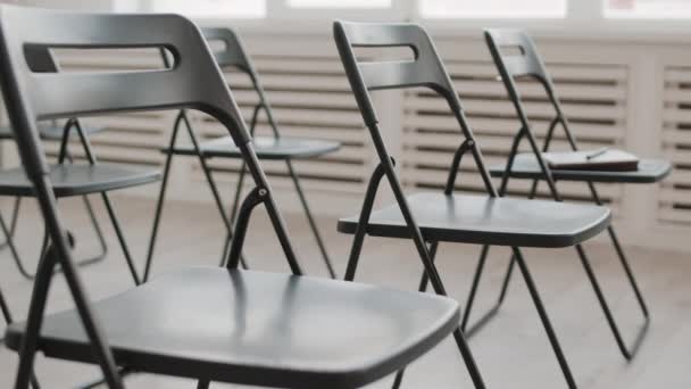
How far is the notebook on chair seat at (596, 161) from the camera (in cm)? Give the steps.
Edge pixels: (543, 159), (639, 159)
True span ~ 25.6 cm
Apparent span = 639 - 543 = 96 px
Focal length ~ 1610 px
Depth = focal length * true span / apparent span = 1610 * 25.6 / 96 = 429.3 cm
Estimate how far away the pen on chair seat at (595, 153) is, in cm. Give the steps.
Edge pixels: (584, 157), (608, 149)
True span ~ 7.2 cm
Apparent span = sqrt((608 - 584)**2 + (157 - 149)**2) = 25 px
Depth = focal length * true span / apparent span = 1610 * 7.2 / 25 = 463.7 cm
